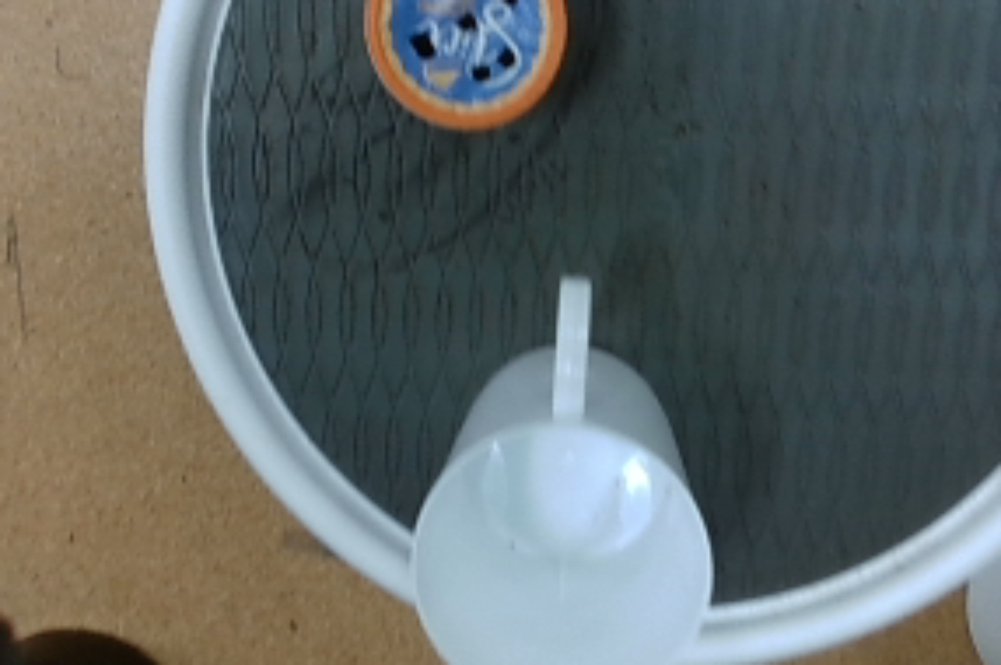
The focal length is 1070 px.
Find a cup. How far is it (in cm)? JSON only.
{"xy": [565, 561], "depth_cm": 32.4}
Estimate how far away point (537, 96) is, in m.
0.274
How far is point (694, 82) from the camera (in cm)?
31.4
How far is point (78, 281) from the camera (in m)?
0.515
